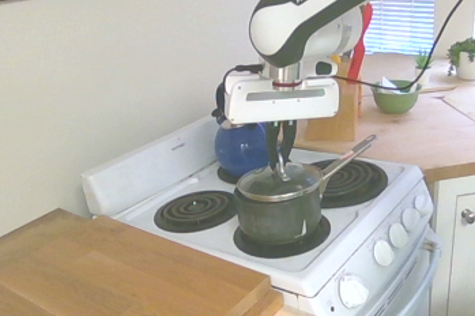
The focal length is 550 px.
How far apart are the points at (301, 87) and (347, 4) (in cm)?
27.2
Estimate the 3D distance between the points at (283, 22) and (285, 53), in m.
0.042
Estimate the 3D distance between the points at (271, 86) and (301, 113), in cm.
7.6
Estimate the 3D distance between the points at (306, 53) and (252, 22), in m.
0.087
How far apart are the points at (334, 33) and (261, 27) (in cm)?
10.6
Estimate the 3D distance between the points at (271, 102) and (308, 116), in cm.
7.4
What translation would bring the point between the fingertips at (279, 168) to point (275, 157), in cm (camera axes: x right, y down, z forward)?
-0.7, -2.0, -2.5
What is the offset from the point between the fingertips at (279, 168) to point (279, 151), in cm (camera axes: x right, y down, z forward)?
0.0, -2.9, -2.7
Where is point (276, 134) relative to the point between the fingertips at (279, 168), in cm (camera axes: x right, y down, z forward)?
-0.5, -6.0, -4.3
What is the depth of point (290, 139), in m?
0.966
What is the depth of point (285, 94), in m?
0.923
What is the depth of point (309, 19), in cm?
69.8
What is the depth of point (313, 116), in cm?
95.4
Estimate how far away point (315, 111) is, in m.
0.950
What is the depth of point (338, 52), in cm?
81.3
